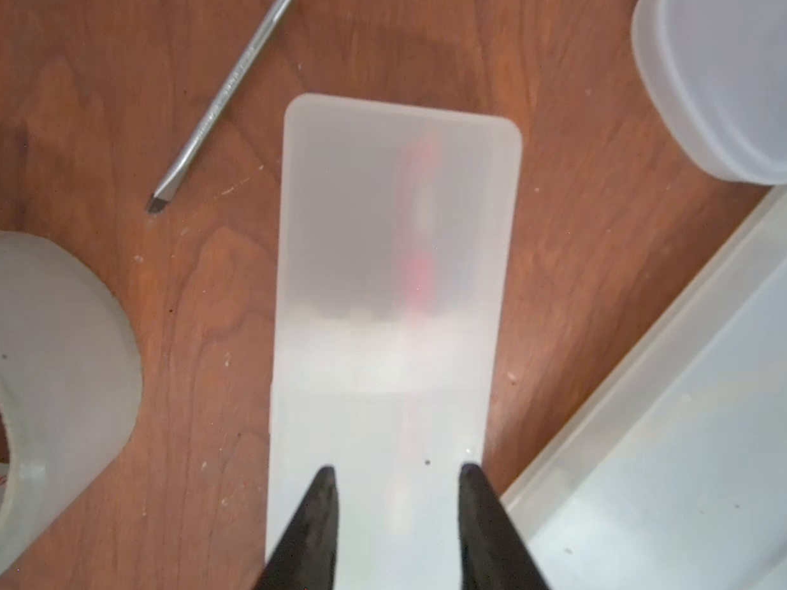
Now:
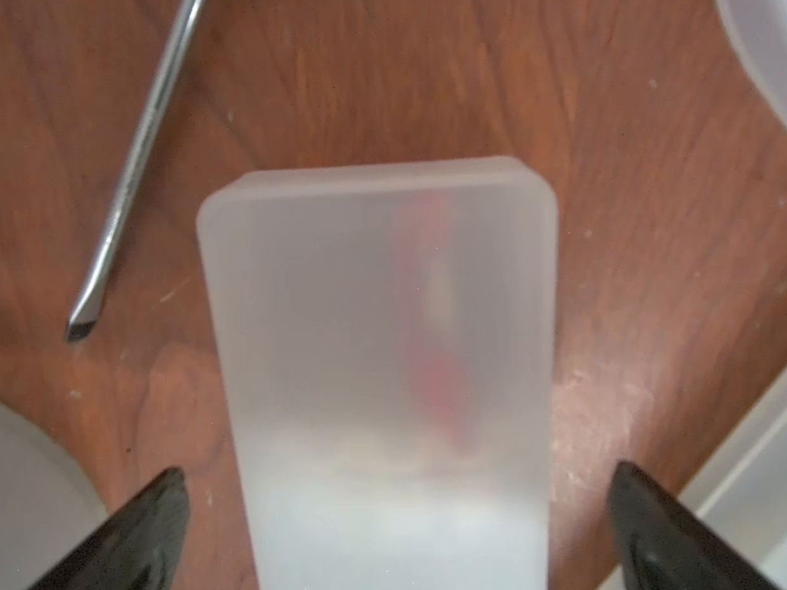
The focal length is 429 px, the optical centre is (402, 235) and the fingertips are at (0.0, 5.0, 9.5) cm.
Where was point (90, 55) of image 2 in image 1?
[209, 6]
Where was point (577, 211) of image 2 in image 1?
[530, 172]
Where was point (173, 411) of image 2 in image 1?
[212, 283]
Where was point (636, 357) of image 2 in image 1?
[562, 289]
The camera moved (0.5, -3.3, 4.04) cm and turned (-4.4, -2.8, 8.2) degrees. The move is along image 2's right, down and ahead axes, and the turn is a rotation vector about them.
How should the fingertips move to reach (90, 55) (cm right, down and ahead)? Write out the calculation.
In image 1: (209, 6)
Lens distortion: small
With the camera's turn undone = (209, 6) rotated by (4.4, 2.8, -8.2) degrees = (193, -3)
Parallax in x = 193 - 90 = 103 px
Pixels from centre = 193 - 402 = -209 px
Depth = (focal length · move right - pixels from centre · move ahead) / parallax = (429 · 0.5 - (-209) · 4.04) / 103 = (214.5 - (-844.36)) / 103 = 1058.86 / 103 = 10.3 cm
Right of the camera ≈ -7.5 cm
Down from the camera ≈ -4.1 cm
From the fingertips = (right, down, depth) - fingertips = (-7.5, -4.1, 10.3) - (0.0, 5.0, 9.5) = (-7.5, -9.1, 0.8) cm
Between the fingers? no
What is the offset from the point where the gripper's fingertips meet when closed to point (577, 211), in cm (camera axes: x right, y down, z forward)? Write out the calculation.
In image 1: (530, 172)
Lens distortion: small
With the camera's turn undone = (530, 172) rotated by (4.4, 2.8, -8.2) degrees = (542, 117)
Parallax in y = 117 - 211 = -94 px
Pixels from centre = 117 - 235 = -118 px
Depth = (focal length · move down - pixels from centre · move ahead) / parallax = (429 · (-3.3) - (-118) · 4.04) / (-94) = (-1415.7 - (-476.72)) / (-94) = -938.98 / (-94) = 10.0 cm
Right of the camera = (x - centre x) · depth / focal length = (577 - 402) · 10.0 / 429 = 4.1 cm
Down from the camera = (y - centre y) · depth / focal length = (211 - 235) · 10.0 / 429 = -0.6 cm
From the fingertips = (right, down, depth) - fingertips = (4.1, -0.6, 10.0) - (0.0, 5.0, 9.5) = (4.1, -5.6, 0.5) cm
Between the fingers? no
